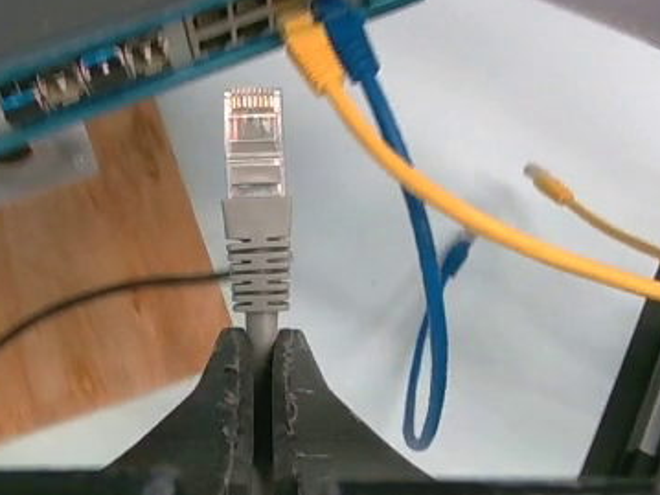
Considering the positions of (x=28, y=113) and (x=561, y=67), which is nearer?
(x=28, y=113)

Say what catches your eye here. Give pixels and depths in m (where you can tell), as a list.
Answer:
- plug [256,148]: 0.128 m
- blue cable [432,299]
- brown wooden board [46,276]: 0.498 m
- yellow cable [471,223]

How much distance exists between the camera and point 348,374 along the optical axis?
1.663 feet

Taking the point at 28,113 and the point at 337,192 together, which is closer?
the point at 28,113

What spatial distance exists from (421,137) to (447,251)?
9.7 centimetres

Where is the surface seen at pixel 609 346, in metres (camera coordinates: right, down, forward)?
(0.200, 0.072, 0.530)

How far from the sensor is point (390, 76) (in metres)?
0.597

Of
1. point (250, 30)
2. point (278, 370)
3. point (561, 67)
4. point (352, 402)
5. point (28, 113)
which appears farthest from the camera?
point (561, 67)

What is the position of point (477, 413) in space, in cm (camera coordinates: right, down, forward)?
(10.1, 11.5, 50.6)

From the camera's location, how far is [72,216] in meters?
0.517

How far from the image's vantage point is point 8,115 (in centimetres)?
22.6

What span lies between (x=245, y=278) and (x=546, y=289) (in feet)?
1.478

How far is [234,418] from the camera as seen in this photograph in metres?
0.096

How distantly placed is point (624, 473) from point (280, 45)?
1.279 feet

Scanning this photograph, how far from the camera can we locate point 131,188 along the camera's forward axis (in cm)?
53.1

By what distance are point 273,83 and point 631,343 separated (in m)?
0.336

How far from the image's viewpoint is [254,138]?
0.129 m

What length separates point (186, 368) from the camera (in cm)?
49.0
